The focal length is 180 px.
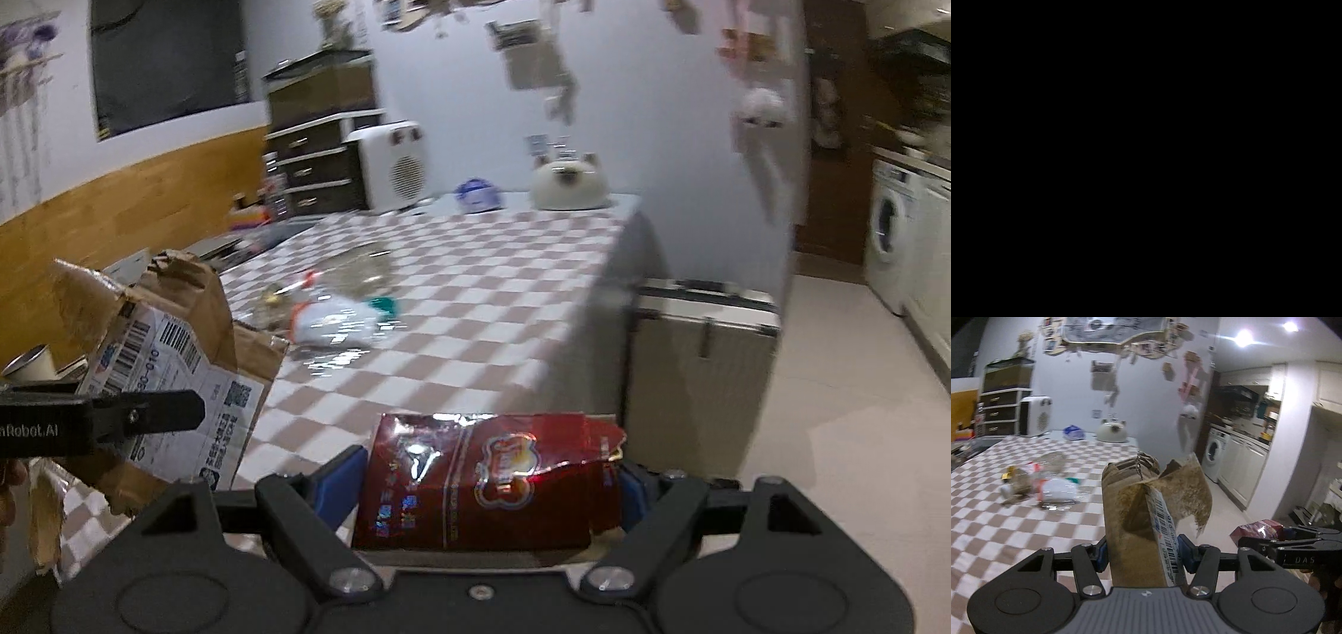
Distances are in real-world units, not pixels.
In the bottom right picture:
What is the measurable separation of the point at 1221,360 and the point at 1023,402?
9.030ft

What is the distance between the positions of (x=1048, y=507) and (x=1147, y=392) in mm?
956

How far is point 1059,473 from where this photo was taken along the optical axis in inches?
19.70

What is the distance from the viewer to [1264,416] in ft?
6.89

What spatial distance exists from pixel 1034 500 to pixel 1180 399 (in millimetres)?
1037

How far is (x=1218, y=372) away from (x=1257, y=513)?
2.65m

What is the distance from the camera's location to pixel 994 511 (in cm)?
29.0

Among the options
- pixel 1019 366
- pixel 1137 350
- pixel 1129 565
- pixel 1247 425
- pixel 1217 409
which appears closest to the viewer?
pixel 1129 565

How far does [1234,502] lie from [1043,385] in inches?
97.21

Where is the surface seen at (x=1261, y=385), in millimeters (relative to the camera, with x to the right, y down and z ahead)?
(1541, -1470, 1749)

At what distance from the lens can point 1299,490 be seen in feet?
4.59

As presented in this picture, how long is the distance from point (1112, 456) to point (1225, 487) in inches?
87.66

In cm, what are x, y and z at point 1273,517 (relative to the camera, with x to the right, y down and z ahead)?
(131.7, 22.7, 153.8)

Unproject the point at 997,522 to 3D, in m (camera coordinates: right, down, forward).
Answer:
(-0.293, 0.055, 0.268)

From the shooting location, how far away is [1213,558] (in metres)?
0.09

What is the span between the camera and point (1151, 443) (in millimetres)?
1171

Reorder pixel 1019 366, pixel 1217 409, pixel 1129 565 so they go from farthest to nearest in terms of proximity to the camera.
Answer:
1. pixel 1217 409
2. pixel 1019 366
3. pixel 1129 565

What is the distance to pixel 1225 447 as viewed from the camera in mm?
2525

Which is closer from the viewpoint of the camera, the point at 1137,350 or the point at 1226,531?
the point at 1137,350

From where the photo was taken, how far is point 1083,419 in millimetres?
1043

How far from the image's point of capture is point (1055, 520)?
1.060 feet

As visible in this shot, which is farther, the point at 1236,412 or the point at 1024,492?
the point at 1236,412

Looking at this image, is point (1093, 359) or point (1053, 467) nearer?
point (1053, 467)
